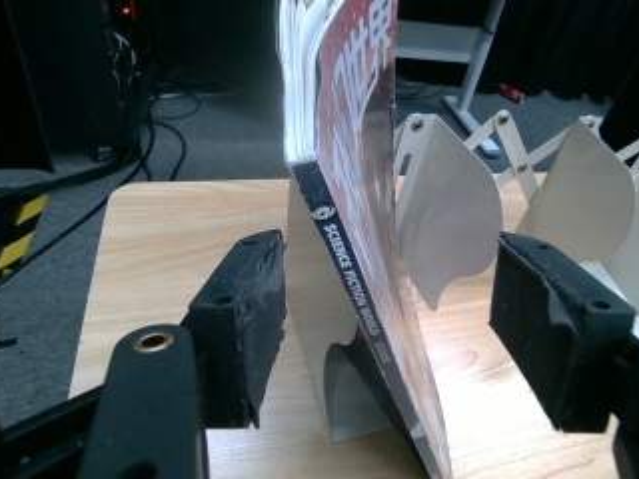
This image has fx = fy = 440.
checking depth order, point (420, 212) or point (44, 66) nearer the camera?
point (420, 212)

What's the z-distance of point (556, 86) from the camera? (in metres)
2.27 m

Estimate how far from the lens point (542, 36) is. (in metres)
2.07 m

